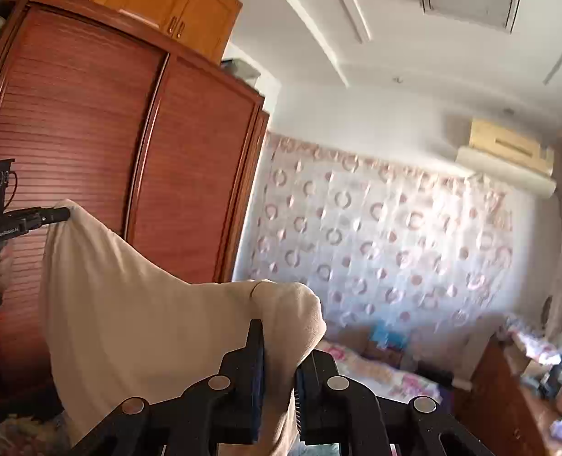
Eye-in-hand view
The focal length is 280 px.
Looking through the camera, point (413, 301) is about 2.11 m away.
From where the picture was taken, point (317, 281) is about 2.47 m away.
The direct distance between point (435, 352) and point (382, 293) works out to 0.72 m.
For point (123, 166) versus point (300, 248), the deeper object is point (300, 248).
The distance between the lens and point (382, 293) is 2.23 m.
